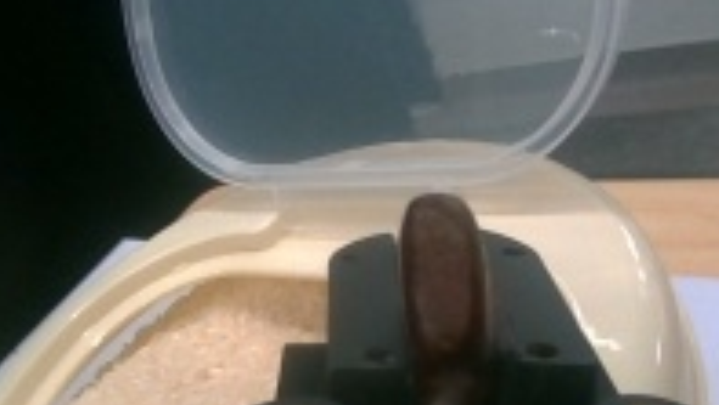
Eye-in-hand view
The nearer to the camera, of the spot at [695, 290] and the container near [625, 271], is the container near [625, 271].
Relative to the camera, the spot at [89, 206] sits at a depth of 1.368 meters.
The range from the camera to the spot at [290, 122] is 0.245 meters.
The spot at [622, 271] lies at roughly 0.169 meters from the camera.
Along the camera's viewing axis, the spot at [655, 158] is 1.607 meters out.
